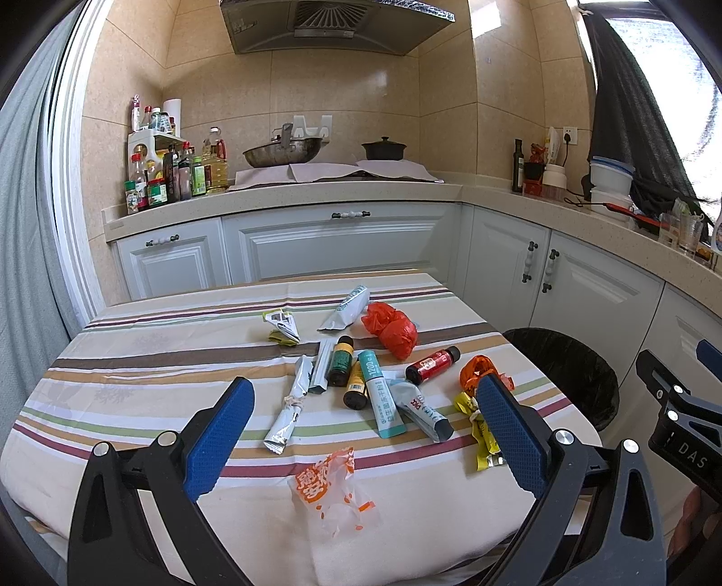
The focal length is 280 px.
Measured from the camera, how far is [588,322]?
0.501 metres

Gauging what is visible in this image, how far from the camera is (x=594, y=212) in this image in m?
0.680

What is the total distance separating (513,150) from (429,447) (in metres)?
1.205

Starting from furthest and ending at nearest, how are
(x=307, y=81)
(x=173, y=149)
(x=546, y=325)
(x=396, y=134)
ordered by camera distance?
(x=396, y=134)
(x=307, y=81)
(x=173, y=149)
(x=546, y=325)

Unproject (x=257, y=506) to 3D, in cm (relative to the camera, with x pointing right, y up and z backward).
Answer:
(-8.1, -15.4, -15.5)

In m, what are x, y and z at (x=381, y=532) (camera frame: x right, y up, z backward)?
(0.012, -0.161, -0.143)

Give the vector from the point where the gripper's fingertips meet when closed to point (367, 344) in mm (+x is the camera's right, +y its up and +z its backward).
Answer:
(3, -19, -220)

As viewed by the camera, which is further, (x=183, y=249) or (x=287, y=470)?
(x=183, y=249)

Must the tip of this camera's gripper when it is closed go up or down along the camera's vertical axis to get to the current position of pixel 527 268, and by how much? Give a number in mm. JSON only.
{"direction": "up", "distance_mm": 127}

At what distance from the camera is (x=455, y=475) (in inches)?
7.21

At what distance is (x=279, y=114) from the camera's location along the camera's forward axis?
1050 millimetres

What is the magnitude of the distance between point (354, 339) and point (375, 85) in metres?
1.376

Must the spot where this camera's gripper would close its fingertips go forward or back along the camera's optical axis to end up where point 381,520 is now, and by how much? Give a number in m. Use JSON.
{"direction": "forward", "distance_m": 0.022}

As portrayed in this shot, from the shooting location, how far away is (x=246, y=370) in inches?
11.76

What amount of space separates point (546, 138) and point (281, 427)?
1.480 meters

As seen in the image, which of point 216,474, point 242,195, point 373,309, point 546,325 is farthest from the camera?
point 242,195

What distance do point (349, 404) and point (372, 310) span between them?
0.149 meters

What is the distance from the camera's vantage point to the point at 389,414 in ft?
0.773

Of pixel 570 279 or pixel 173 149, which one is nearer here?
pixel 570 279

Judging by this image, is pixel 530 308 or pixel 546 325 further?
pixel 530 308

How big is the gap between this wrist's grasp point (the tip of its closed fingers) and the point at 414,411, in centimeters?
11.7

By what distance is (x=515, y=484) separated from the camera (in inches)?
6.51

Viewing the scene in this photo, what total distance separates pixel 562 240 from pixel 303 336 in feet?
2.082

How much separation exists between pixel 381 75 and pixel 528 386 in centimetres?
151.5

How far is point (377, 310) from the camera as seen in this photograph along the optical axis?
1.185ft

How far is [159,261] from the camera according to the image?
26.69 inches

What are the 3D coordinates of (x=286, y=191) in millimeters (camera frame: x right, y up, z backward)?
(-224, 315, -722)
